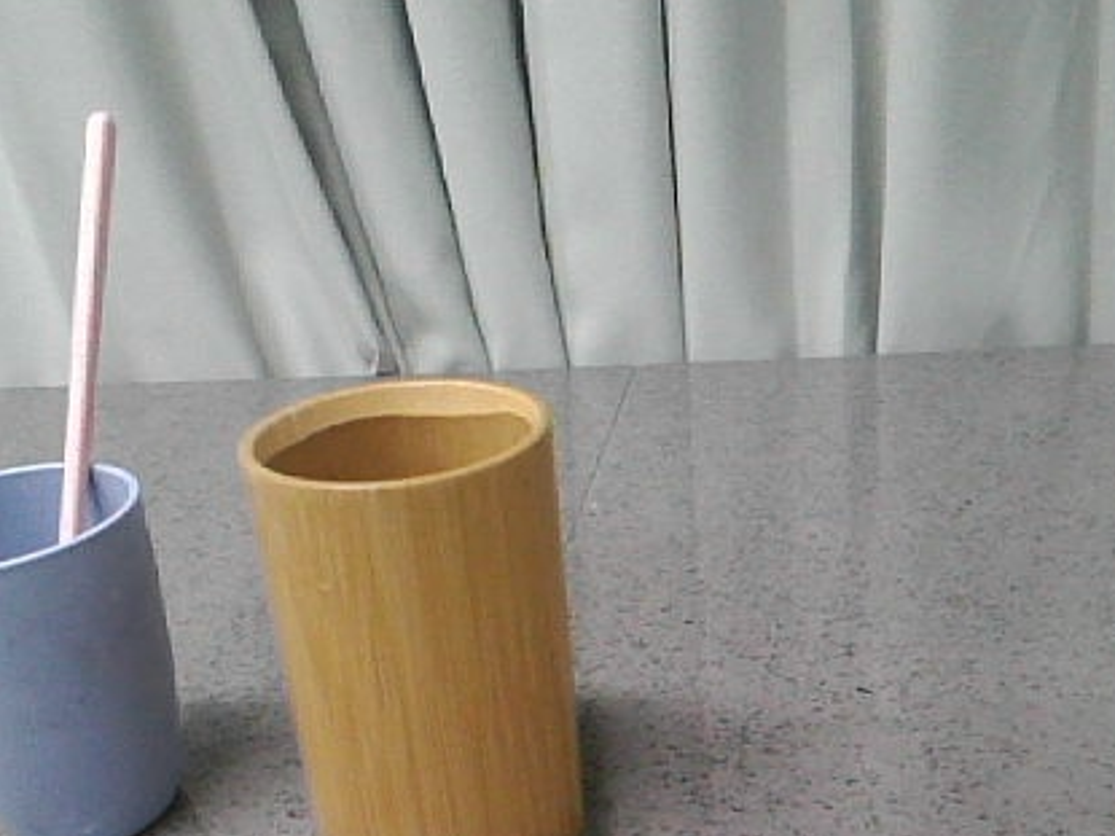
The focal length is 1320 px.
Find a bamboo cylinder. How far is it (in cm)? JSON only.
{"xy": [407, 493], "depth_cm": 32.0}
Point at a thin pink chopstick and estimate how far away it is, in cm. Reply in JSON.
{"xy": [103, 135], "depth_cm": 40.9}
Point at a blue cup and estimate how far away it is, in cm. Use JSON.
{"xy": [30, 638], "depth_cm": 36.6}
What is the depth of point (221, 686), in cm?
49.8
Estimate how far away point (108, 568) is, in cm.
37.5
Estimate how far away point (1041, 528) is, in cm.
54.8
